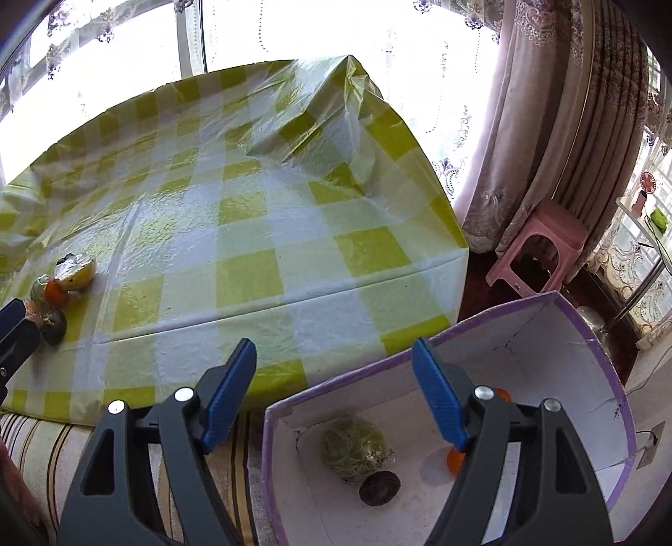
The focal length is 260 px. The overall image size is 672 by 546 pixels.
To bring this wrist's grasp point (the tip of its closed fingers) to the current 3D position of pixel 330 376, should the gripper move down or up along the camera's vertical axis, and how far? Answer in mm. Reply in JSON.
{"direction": "down", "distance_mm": 28}

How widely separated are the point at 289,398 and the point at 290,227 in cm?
16.9

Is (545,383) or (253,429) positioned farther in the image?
(545,383)

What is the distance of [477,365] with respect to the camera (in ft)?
0.875

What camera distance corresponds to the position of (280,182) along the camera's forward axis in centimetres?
31.6

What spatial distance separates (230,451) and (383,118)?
34.1 cm

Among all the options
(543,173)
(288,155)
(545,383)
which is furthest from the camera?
(543,173)

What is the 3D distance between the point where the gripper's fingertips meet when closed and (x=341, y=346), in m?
0.044

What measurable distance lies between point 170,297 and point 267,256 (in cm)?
9.7

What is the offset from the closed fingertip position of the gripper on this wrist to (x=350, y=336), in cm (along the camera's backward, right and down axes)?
(-4.7, 1.0, 0.5)

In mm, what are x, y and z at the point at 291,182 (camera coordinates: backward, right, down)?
(-314, -56, -121)

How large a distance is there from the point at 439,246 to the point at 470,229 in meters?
0.946

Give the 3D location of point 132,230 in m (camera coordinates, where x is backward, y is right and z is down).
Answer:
(-0.259, -0.264, -0.061)

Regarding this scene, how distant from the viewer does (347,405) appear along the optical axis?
0.199 meters

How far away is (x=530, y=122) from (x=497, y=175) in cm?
26.3

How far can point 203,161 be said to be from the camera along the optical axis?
37.8 cm

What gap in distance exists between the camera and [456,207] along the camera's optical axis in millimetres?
1032

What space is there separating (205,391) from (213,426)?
0.015 meters

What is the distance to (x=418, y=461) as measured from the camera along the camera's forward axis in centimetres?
19.8

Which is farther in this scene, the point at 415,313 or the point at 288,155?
the point at 288,155

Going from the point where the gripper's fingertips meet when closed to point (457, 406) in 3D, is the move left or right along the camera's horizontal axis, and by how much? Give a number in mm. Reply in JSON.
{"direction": "right", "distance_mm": 36}

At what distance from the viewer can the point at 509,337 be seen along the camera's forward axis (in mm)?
261

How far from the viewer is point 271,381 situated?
153 mm

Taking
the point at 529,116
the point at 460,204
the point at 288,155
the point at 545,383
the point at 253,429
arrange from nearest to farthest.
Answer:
1. the point at 253,429
2. the point at 545,383
3. the point at 288,155
4. the point at 529,116
5. the point at 460,204

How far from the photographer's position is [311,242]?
239mm

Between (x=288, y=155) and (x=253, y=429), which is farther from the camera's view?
(x=288, y=155)

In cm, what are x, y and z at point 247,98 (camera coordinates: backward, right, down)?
(-42.1, -18.1, -36.9)
